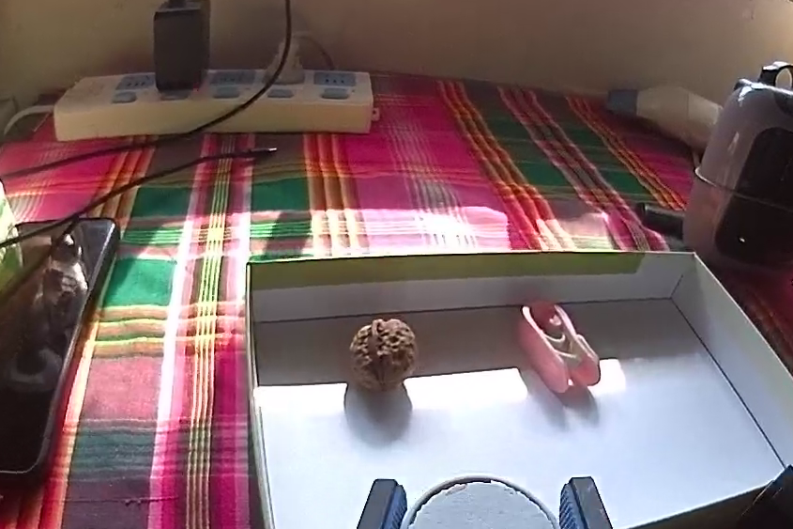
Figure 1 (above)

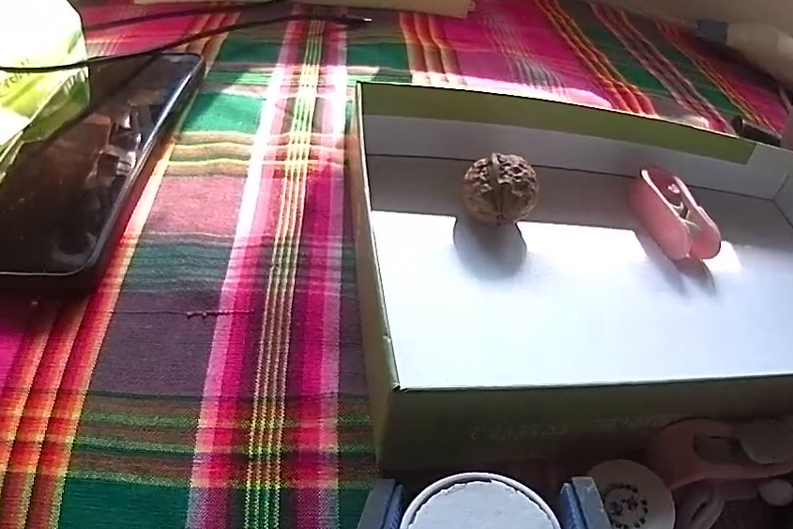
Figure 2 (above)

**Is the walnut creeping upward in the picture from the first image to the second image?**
yes

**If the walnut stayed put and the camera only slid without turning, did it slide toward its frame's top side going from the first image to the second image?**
no

